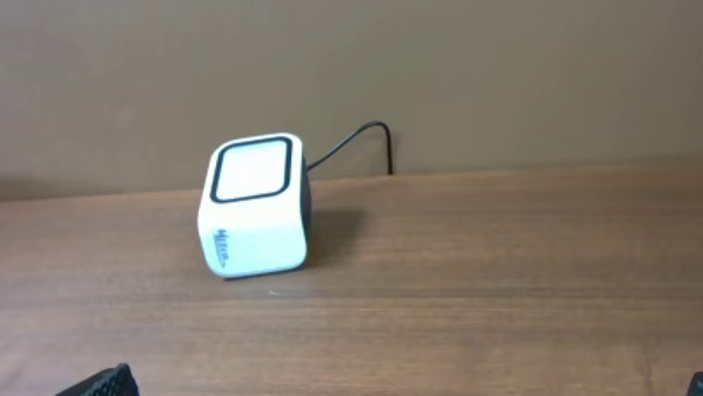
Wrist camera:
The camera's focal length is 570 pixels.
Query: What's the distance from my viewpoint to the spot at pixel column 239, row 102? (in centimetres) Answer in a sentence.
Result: The distance from the camera to the spot at pixel column 239, row 102 comes out to 64.9 centimeters.
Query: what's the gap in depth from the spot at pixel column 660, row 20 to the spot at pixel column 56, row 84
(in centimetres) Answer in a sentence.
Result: The depth offset of the spot at pixel column 56, row 84 relative to the spot at pixel column 660, row 20 is 20.2 centimeters.
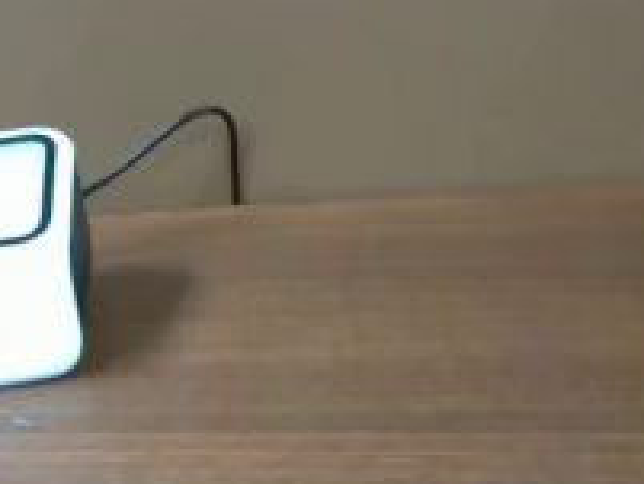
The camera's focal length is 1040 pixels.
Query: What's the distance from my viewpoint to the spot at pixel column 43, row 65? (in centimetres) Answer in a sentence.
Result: The distance from the camera to the spot at pixel column 43, row 65 comes out to 61.5 centimeters.
